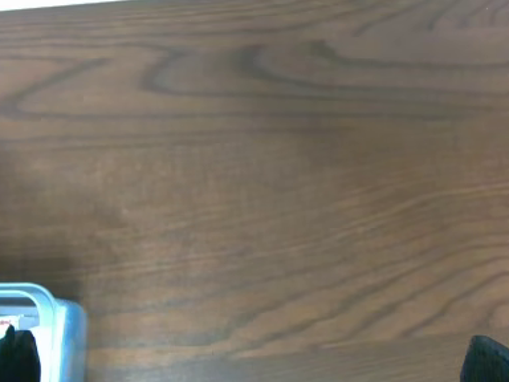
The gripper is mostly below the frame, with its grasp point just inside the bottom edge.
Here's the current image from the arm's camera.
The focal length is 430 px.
Query: How far laterally do the gripper fingers have to travel to be aligned with the container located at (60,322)? Answer in cm. Answer in a sentence.
Result: The sideways correction needed to align the end effector with the container is 14 centimetres to the left.
Query: The container: how far in front of the fingers, along the direction the hand points? Answer in cm. Answer in a sentence.
Result: The forward distance from the fingertips along the tool axis to the container is 18 centimetres.
